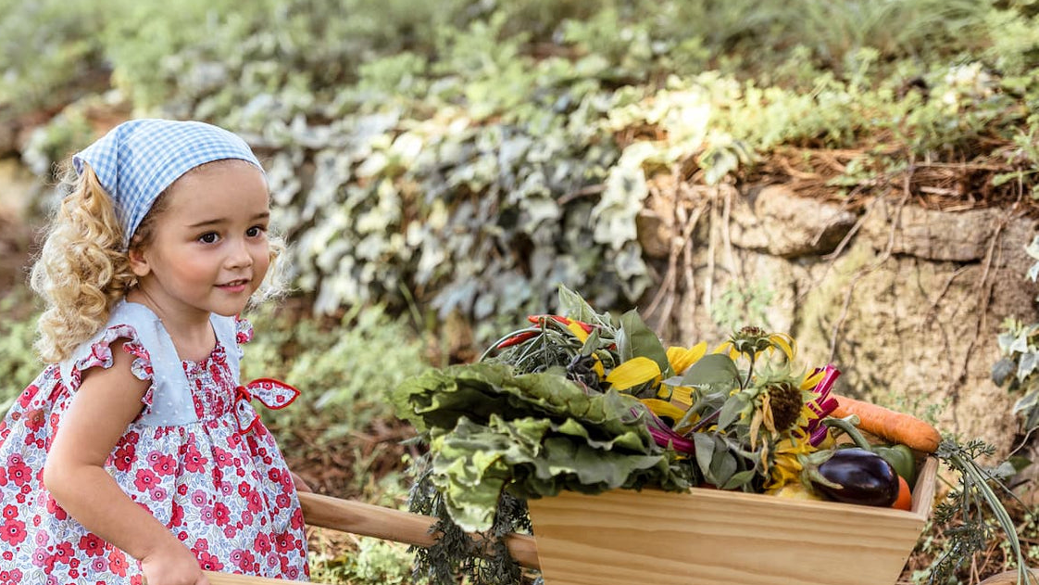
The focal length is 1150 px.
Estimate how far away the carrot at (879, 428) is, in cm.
212.5
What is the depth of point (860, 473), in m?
1.906
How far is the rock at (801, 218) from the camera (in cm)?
331.2
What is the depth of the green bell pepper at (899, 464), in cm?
208.4
